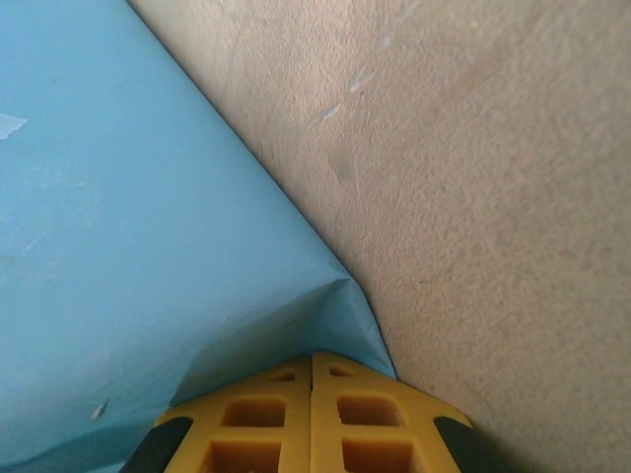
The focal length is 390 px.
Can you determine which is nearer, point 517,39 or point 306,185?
point 517,39

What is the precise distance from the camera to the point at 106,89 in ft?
0.30

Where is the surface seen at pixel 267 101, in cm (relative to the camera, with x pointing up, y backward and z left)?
(2.9, -8.3, 1.0)

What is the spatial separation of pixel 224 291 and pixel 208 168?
0.03m

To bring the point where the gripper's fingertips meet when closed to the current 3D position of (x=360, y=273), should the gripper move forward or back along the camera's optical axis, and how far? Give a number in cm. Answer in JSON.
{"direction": "back", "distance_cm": 1.9}

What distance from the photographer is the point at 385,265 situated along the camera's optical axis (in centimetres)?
6.8

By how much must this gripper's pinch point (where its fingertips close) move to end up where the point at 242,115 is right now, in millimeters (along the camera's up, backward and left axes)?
(63, -3, 18)

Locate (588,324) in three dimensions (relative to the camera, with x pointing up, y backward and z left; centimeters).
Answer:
(-1.0, -4.2, -3.0)

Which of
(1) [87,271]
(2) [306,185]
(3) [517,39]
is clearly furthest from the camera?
(2) [306,185]

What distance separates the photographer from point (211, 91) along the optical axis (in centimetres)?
10.7

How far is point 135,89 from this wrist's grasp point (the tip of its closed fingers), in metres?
0.08

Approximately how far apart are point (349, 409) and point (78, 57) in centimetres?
10.4

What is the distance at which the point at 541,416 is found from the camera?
51 mm

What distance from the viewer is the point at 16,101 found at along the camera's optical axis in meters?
0.08

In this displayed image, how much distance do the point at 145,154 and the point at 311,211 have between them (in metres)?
0.04

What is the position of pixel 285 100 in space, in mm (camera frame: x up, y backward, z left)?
(27, -78, 6)

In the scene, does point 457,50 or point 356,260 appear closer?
point 457,50

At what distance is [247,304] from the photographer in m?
0.07

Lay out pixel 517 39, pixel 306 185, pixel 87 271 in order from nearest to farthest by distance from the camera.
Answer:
pixel 517 39
pixel 87 271
pixel 306 185

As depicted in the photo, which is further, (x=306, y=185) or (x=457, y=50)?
(x=306, y=185)

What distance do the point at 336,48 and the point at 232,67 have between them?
41mm

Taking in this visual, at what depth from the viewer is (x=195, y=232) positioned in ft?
0.23

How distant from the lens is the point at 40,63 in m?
0.09

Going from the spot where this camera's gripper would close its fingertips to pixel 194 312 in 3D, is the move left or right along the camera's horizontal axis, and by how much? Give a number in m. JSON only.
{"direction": "left", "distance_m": 0.020}

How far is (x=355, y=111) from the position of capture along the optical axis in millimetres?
62

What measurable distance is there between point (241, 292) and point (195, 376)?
1.5 cm
